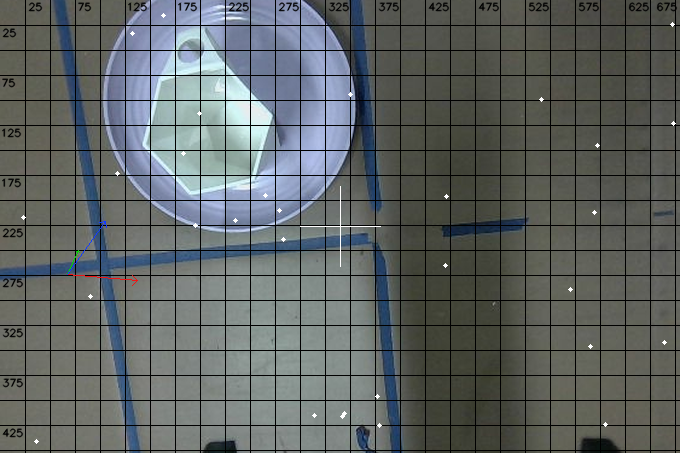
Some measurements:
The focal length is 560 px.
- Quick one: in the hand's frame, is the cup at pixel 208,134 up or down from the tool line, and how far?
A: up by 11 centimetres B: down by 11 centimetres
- A
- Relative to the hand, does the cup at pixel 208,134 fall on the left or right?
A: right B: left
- B
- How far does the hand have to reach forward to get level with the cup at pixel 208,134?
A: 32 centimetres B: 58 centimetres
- A
